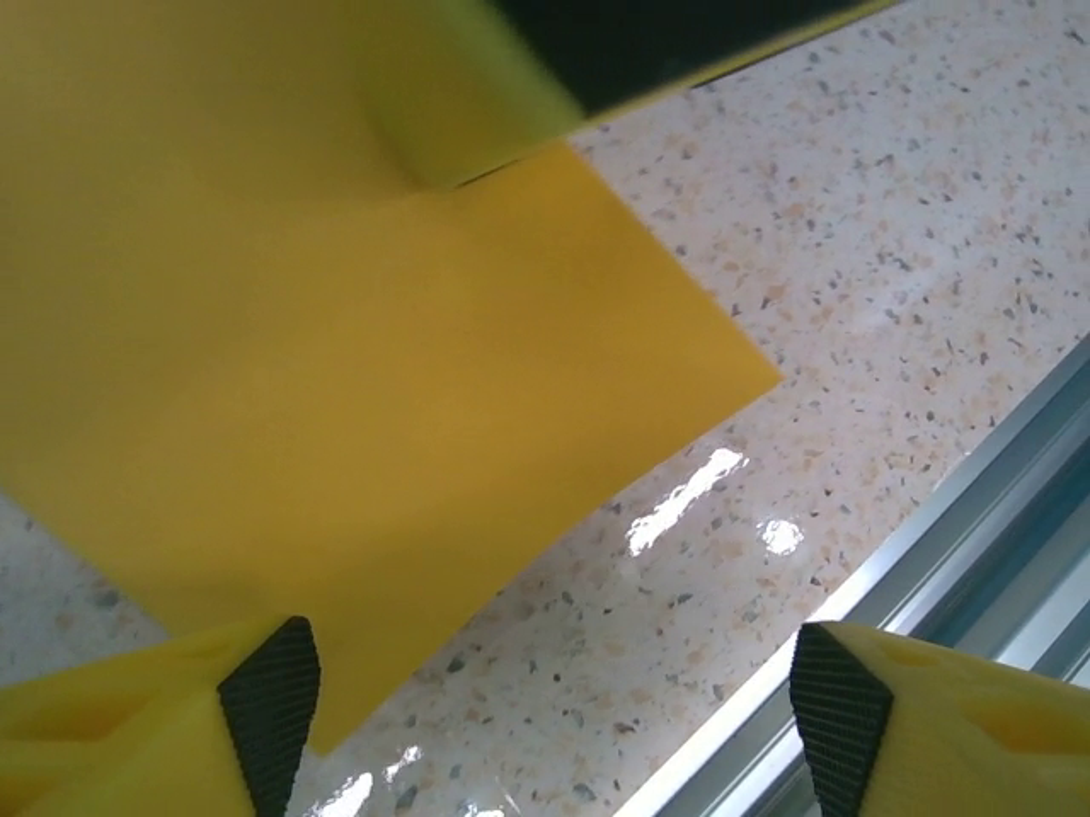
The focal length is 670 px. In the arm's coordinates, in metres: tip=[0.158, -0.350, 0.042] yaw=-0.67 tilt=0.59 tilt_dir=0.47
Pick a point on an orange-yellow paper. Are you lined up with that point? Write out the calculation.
Orange-yellow paper: at (312, 387)
Spot straight below the gripper: (509, 601)
Offset right in the image ≈ -0.036 m
Offset up in the image ≈ 0.039 m
Image right, in the arm's axes = (cos(yaw), sin(yaw)) = (cos(-0.67), sin(-0.67)) = (0.784, -0.621)
Image up, in the arm's axes = (-sin(yaw), cos(yaw)) = (0.621, 0.784)
Move = offset right × image right + offset up × image up = -0.036 × (0.784, -0.621) + 0.039 × (0.621, 0.784) = (-0.004, 0.053) m
Goal = tip + move = (0.158, -0.350) + (-0.004, 0.053) = (0.154, -0.297) m
Distance to move = √((-0.004)² + 0.053²) = 0.053 m
Lined up (within 0.02 m)? 0.053 ≥ 0.02, so no
